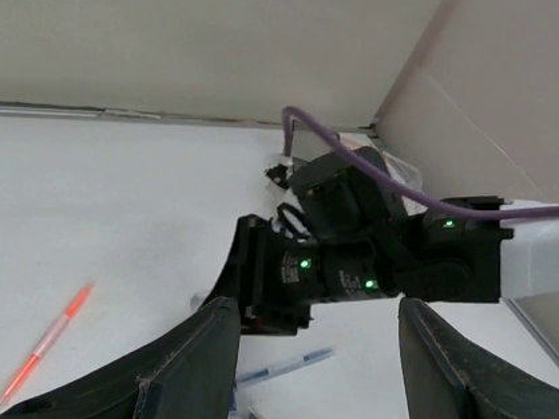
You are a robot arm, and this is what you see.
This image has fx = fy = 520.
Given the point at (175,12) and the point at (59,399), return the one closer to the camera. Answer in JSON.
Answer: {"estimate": "point at (59,399)"}
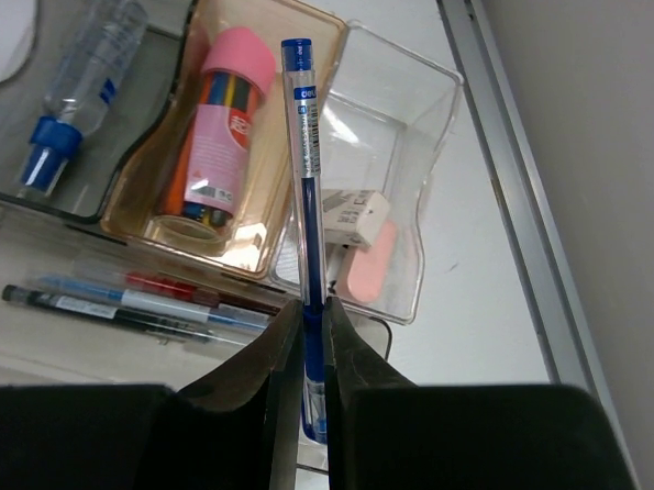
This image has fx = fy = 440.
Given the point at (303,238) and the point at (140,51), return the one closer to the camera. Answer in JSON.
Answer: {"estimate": "point at (303,238)"}
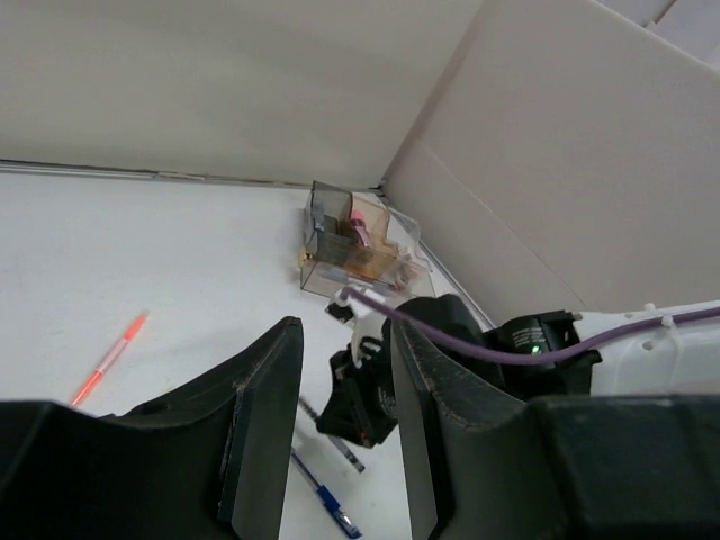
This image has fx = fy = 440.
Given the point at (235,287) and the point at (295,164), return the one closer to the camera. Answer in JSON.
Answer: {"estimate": "point at (235,287)"}
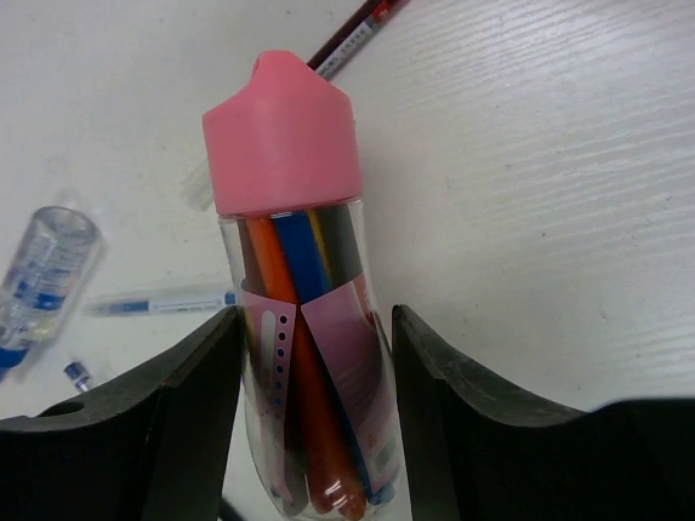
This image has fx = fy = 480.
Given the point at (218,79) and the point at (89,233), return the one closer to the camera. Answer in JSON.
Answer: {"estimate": "point at (218,79)"}
